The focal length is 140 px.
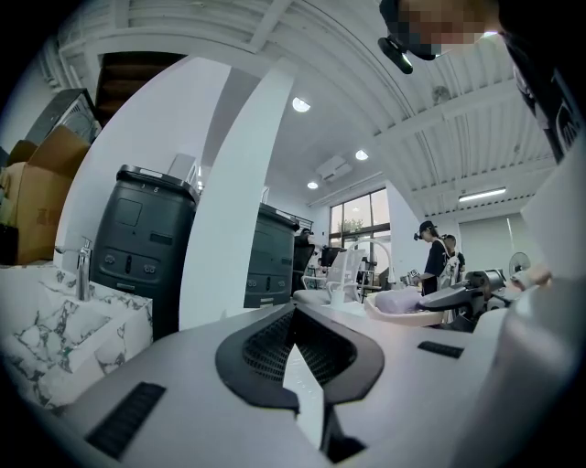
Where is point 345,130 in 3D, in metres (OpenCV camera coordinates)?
(1.839, -3.645, 3.926)

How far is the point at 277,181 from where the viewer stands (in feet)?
21.854

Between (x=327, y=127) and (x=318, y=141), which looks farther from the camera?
(x=318, y=141)

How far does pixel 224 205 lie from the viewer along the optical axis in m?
0.450

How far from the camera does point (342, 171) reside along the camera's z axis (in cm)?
566.1

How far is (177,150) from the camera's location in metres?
1.377

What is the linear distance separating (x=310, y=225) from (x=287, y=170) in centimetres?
313.5

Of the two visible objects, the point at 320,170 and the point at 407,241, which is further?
the point at 320,170

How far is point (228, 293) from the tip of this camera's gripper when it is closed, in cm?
40.8

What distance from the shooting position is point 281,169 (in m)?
6.217

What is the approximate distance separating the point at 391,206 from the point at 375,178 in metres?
1.530

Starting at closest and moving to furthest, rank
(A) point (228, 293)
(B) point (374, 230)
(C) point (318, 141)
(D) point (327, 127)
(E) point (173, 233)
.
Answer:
1. (A) point (228, 293)
2. (E) point (173, 233)
3. (D) point (327, 127)
4. (C) point (318, 141)
5. (B) point (374, 230)

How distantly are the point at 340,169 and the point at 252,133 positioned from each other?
6101mm

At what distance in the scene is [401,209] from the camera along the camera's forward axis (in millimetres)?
4358

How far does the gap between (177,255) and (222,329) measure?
79.4 centimetres

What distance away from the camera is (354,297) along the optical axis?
1063 mm

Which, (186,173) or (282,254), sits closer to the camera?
(282,254)

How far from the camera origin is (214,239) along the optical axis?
419 millimetres

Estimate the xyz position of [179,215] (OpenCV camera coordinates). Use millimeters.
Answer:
(-623, -110, 636)

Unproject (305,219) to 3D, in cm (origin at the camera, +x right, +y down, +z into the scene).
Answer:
(69.5, -82.5, 739.6)

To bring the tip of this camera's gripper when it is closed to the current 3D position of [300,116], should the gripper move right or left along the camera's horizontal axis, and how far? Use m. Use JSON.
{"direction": "right", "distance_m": 0.263}

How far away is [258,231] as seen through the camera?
840 millimetres

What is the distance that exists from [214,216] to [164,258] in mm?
450

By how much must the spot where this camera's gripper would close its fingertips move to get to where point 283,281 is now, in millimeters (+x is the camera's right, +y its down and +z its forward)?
(-73, 280, 832)

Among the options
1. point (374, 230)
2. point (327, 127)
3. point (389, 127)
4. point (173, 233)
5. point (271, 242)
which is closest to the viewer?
point (173, 233)

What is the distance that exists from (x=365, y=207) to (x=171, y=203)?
6914 millimetres

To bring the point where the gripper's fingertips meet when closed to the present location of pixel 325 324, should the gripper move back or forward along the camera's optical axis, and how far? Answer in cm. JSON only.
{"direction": "back", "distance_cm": 3.7}
